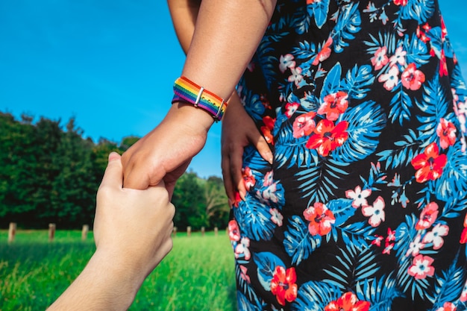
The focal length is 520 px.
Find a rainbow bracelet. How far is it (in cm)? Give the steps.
Position in the image: (198, 97)
Endpoints: (174, 84), (224, 111)
Size in the image = sqrt((224 - 174)^2 + (111 - 84)^2) = 57 px
True size: about 6.3 cm
Distance = focal length * true size / size in the image = 520 * 6.3 / 57 = 57.5 cm
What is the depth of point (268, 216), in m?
0.711
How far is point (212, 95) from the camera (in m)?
0.576
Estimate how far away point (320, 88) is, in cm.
67.0
